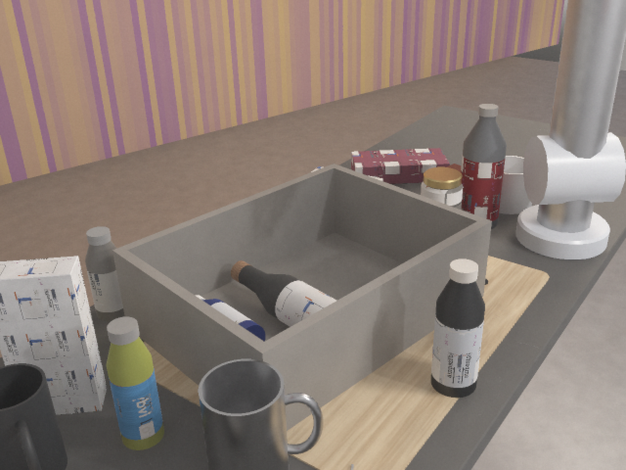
What is the depth separation between point 309,391 and point 432,203, the farther of the two? Behind point 309,391, at a greater camera distance, sits point 432,203, by 217 millimeters.
Which one is farther, camera-wise: the bottle at 133,386 or the box at 398,164? Measured from the camera, the farther of the bottle at 133,386 and the box at 398,164 is the box.
From where this photo was taken, how far away is point 265,248? The photo places point 265,248 at a depth of 1038 millimeters.
Next: depth of point 420,174 minus depth of point 574,78. The depth gap between point 574,78 and the farther point 420,174 is 363 millimeters.
Could you figure out which of point 296,273 and point 122,236 is farther away? In this photo, of point 296,273 and point 122,236, the more distant one is point 122,236.
Estimate the distance that separates the bottle at 133,386 and the box at 398,164. The distance of the bottle at 133,386 from the box at 398,164 is about 777 millimeters.
How far do you reckon point 574,78 is from point 309,391? The real-world distance between point 574,78 and point 309,391 is approximately 581 millimeters.
